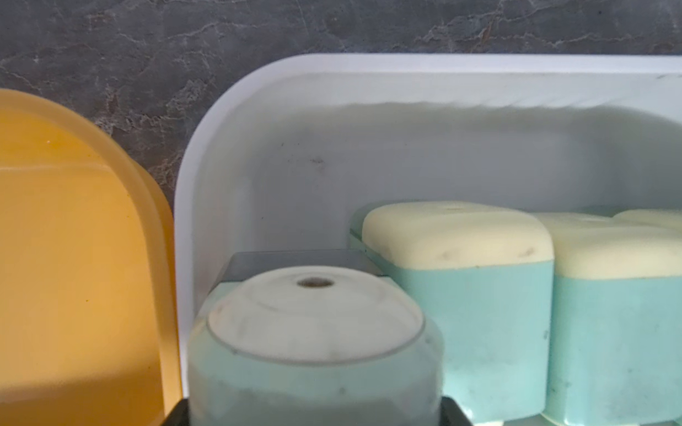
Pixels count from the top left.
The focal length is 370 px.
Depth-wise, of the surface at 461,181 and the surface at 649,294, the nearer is the surface at 649,294.
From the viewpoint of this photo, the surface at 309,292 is 3 inches away.
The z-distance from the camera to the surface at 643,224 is 6 inches.
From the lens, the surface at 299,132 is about 7 inches away.
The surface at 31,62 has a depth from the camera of 6 inches.
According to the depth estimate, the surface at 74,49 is 6 inches from the camera.
